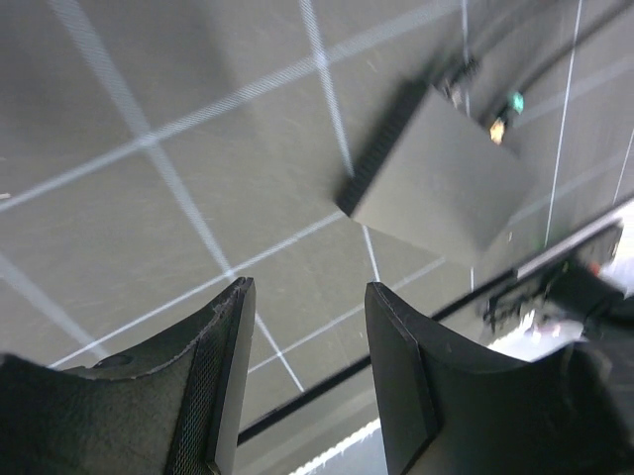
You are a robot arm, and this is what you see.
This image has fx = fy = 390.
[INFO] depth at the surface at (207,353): 85 millimeters
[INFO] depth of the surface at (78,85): 187 millimeters
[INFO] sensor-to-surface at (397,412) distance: 97 millimeters
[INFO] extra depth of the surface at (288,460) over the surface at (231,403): 333 millimeters
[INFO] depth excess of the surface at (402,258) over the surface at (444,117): 94 millimeters
